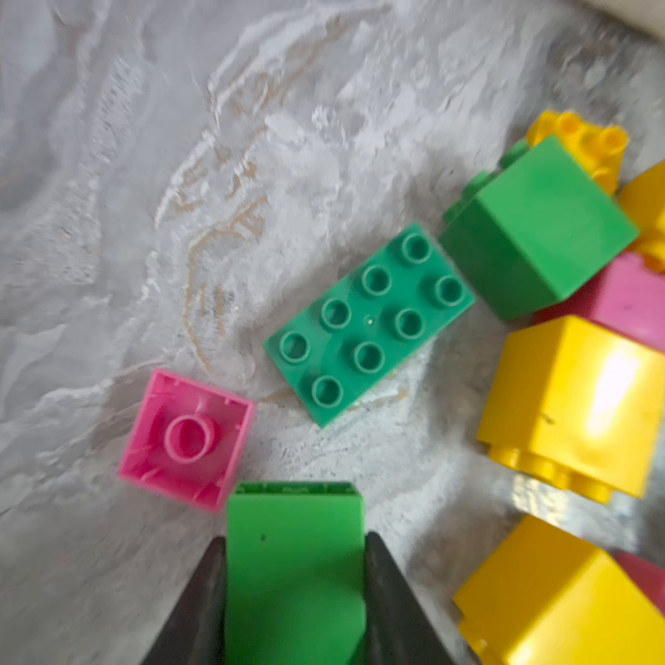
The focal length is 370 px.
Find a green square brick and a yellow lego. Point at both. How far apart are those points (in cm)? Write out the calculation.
Green square brick: pixel (535, 231), depth ~ 10.9 cm
Yellow lego: pixel (572, 417), depth ~ 10.3 cm
Gap in the image plane ~ 5.0 cm
Depth gap = 10.9 - 10.3 = 0.6 cm
Straight-line distance = sqrt(gap in the image plane**2 + depth gap**2) = sqrt(5.0**2 + 0.6**2) = 5.0 cm
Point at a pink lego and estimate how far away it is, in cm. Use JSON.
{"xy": [192, 425], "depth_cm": 11.7}
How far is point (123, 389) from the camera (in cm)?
13.5
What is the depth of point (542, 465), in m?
0.105
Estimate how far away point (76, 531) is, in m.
0.129
